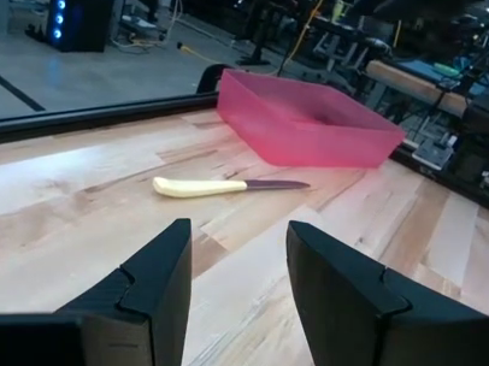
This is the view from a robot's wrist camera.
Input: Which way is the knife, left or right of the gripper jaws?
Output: left
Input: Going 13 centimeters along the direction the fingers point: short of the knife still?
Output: yes
